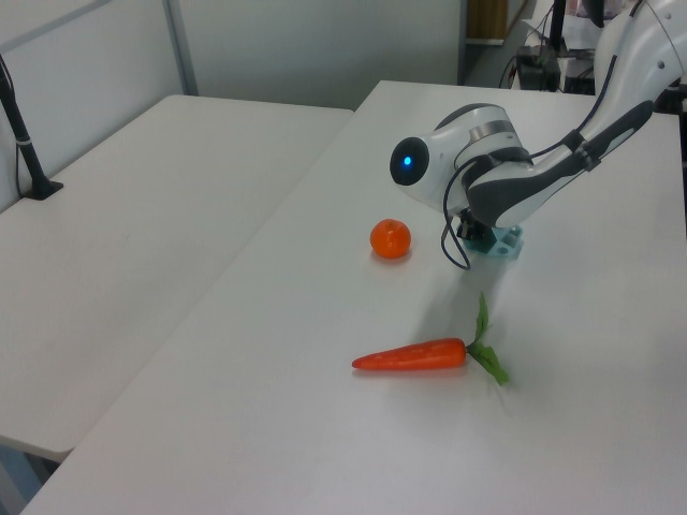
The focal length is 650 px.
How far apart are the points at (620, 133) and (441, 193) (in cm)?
24.8
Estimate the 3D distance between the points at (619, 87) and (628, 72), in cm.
2.0
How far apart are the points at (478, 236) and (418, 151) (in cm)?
30.5
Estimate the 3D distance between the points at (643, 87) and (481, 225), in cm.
41.0
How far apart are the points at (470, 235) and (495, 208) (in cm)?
25.5
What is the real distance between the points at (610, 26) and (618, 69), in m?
0.063
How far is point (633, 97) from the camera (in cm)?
80.7
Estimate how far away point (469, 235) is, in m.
1.122
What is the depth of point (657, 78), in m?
0.805
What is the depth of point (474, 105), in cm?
91.6
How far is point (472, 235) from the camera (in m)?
1.130
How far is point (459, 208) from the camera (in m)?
1.014
